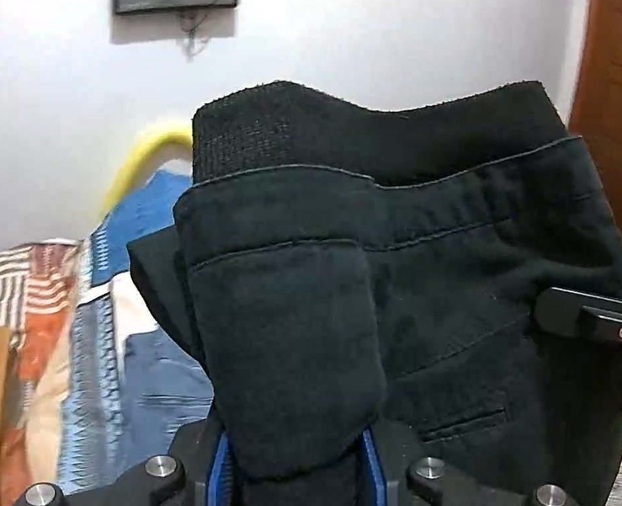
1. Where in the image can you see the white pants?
not in this picture
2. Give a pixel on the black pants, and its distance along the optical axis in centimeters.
x=428, y=271, 13.9 cm
